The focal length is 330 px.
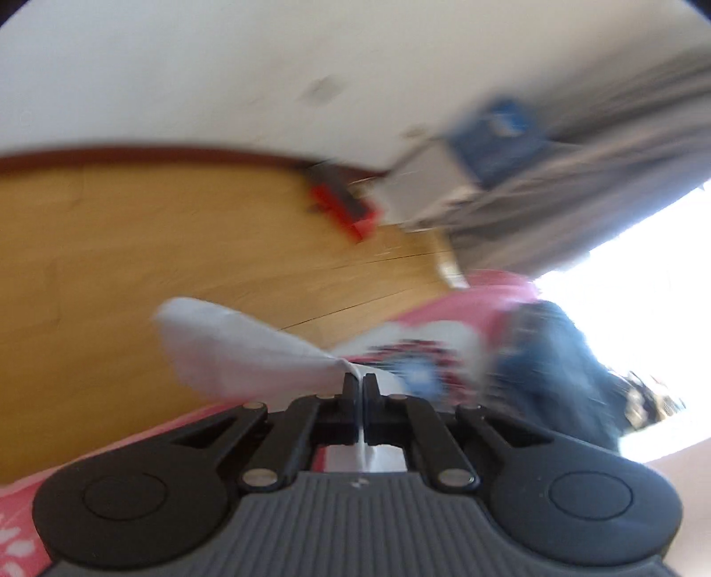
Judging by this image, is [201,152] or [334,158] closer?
[201,152]

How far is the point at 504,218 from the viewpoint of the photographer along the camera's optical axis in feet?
4.627

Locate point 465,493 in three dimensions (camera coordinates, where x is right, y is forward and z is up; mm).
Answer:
(22, 55, -38)

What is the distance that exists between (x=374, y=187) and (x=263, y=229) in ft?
2.367

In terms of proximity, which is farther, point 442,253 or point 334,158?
point 442,253

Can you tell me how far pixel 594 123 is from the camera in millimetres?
987

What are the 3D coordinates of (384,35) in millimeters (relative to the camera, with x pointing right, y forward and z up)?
(68, 625, 663)

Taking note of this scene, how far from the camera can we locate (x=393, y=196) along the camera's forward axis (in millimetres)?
1453

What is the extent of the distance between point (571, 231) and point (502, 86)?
0.693 meters

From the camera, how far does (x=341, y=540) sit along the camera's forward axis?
1.73 inches

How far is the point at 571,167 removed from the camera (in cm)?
114.9

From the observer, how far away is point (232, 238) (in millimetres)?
800

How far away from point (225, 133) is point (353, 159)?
581 millimetres

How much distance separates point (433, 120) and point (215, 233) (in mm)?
915

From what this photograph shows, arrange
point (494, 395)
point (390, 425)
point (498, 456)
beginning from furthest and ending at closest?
point (494, 395) → point (390, 425) → point (498, 456)

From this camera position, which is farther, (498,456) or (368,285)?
(368,285)

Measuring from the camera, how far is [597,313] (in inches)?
73.75

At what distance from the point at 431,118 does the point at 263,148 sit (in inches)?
25.53

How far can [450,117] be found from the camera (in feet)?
3.735

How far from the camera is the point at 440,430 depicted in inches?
3.04

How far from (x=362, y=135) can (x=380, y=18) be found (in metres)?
0.517

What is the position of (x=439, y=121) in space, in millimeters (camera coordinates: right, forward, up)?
(325, 1147, 716)

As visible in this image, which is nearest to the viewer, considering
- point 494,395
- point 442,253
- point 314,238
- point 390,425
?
point 390,425
